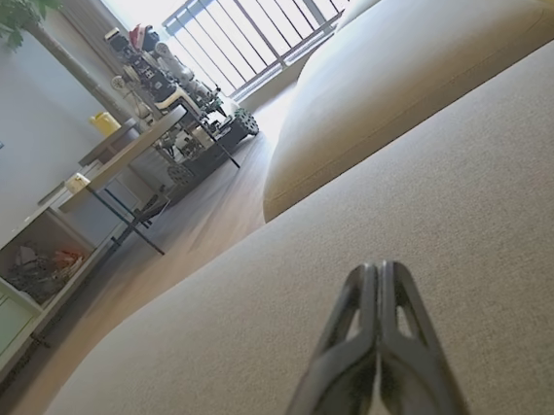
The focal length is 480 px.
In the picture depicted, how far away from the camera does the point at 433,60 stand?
2.349ft

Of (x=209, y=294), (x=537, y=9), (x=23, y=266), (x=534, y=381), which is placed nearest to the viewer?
(x=534, y=381)

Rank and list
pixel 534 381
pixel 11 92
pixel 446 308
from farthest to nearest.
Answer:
pixel 11 92 → pixel 446 308 → pixel 534 381

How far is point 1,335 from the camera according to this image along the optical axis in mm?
2417

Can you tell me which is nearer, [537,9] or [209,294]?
[209,294]

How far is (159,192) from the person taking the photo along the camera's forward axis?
3468 mm

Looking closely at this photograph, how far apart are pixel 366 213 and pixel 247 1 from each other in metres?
4.075

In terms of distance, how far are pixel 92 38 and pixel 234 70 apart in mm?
1138

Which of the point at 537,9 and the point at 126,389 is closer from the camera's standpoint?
the point at 126,389

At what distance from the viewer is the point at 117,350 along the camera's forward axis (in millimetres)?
591

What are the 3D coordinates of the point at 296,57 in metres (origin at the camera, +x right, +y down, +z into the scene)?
(0.172, -1.261, 4.118)

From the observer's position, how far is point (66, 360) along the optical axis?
7.411 feet

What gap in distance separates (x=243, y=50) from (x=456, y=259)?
4.253 metres

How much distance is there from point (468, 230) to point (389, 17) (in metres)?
1.068

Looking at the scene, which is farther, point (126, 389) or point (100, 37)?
point (100, 37)

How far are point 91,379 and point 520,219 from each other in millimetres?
513

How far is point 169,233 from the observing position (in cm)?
274.0

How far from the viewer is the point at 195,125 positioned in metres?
3.202

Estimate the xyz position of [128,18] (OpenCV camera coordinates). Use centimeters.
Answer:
(-119.7, -155.0, 423.2)

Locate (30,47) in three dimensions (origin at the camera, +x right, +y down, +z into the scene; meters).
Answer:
(-1.710, -1.136, 3.753)

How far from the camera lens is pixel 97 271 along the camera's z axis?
10.780 feet

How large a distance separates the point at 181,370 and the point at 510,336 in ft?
0.937

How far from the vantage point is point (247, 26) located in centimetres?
417.1
